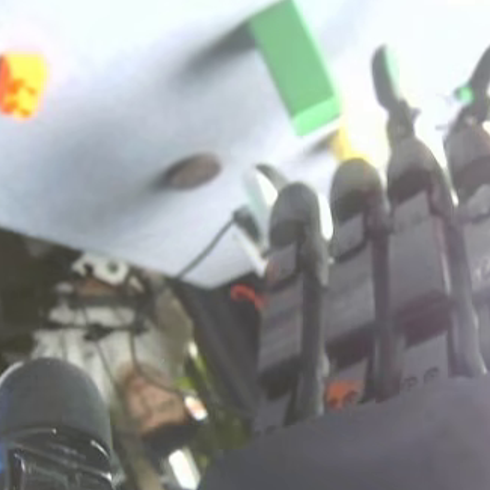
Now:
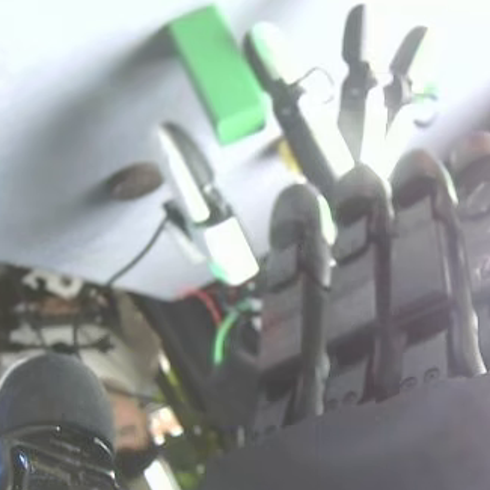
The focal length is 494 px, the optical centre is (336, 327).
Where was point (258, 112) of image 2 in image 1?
[333, 105]
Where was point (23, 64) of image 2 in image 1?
[107, 56]
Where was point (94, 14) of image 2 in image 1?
[178, 10]
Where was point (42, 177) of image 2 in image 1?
[110, 164]
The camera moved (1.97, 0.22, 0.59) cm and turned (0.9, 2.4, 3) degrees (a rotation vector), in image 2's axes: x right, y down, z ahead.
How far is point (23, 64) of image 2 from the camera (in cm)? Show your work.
Same point in image 1: (107, 56)
Lens distortion: small
Corrected for the turn = (107, 56) rotated by (-0.9, -2.4, -3) degrees = (69, 73)
Parallax in x = 69 - 23 = 46 px
Pixels from centre = 69 - 336 = -267 px
Depth = (focal length * move right - pixels from centre * move ahead) / parallax = (494 * 1.97 - (-267) * 0.59) / 46 = (973.18 - (-157.53)) / 46 = 1130.71 / 46 = 24.6 cm
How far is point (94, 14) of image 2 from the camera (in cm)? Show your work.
Same point in image 1: (178, 10)
Lens distortion: small
Corrected for the turn = (178, 10) rotated by (-0.9, -2.4, -3) degrees = (140, 25)
Parallax in x = 140 - 94 = 46 px
Pixels from centre = 140 - 336 = -196 px
Depth = (focal length * move right - pixels from centre * move ahead) / parallax = (494 * 1.97 - (-196) * 0.59) / 46 = (973.18 - (-115.64)) / 46 = 1088.82 / 46 = 23.7 cm
